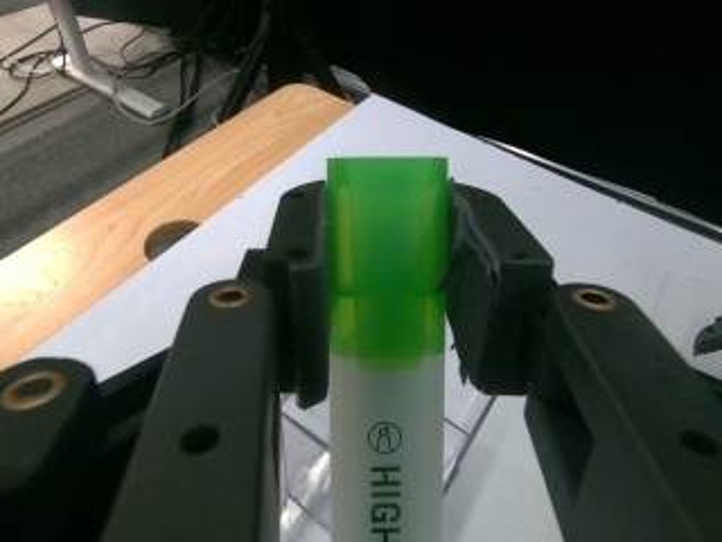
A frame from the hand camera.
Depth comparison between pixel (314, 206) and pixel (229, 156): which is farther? Pixel (229, 156).
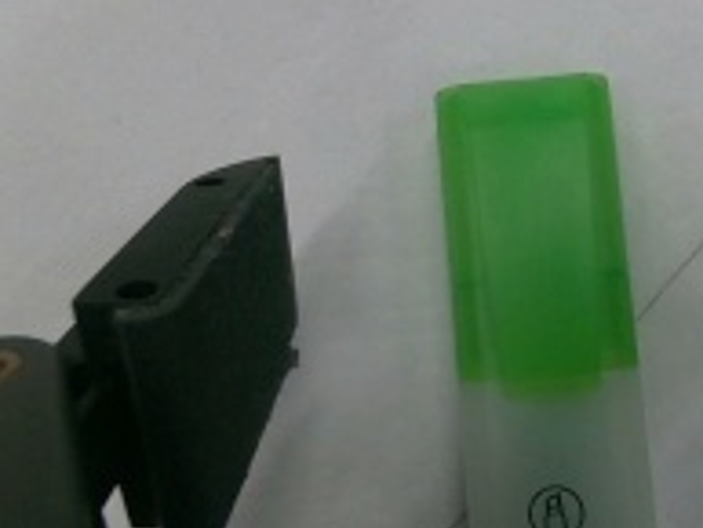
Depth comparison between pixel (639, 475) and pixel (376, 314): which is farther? Pixel (376, 314).
